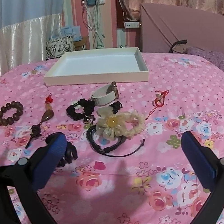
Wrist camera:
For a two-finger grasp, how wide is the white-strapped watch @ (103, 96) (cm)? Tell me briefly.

Looks like 6.3cm.

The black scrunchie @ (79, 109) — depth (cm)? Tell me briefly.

Somewhere near 32.2cm.

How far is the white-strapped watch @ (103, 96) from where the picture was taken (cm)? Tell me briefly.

Roughly 31.5cm from the viewpoint.

